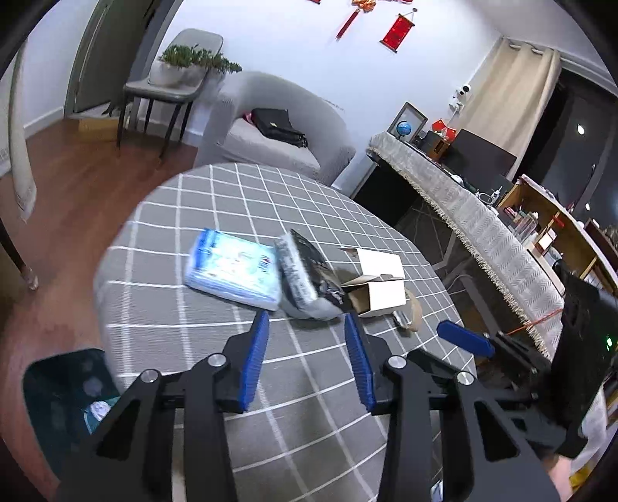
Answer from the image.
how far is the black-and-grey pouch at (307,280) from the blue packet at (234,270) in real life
~5.4cm

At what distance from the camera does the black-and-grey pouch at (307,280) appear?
~17.1cm

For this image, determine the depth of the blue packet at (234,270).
~16.7cm

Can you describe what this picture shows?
An open black gripper with blue tips faces a table with a grey checked cloth holding a blue and white packet, a dark and silver packet and an open small box, in a room with a grey armchair, a chair with plants on it and a long desk.

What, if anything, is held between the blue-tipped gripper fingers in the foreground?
Nothing

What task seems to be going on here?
Possibly picking up or tidying items on a table

